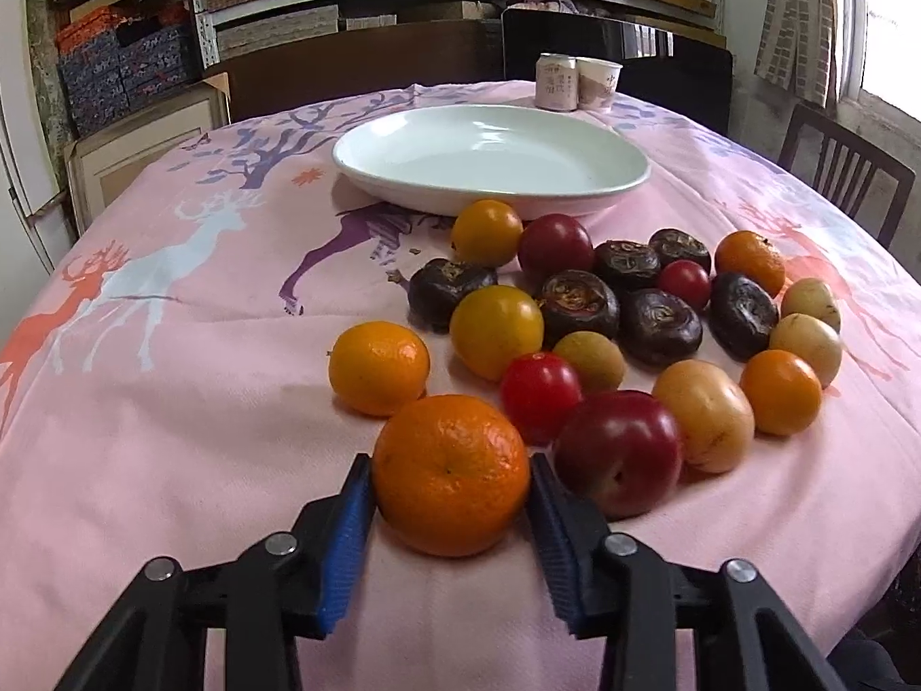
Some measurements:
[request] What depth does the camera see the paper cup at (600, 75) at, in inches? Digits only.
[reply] 19.0
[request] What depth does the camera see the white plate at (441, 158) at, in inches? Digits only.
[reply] 13.4
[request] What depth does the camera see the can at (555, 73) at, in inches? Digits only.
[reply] 19.1
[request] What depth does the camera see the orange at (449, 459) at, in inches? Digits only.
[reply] 3.9
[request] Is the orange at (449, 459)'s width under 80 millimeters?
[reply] yep
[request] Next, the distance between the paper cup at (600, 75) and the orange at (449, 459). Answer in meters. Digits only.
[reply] 0.630
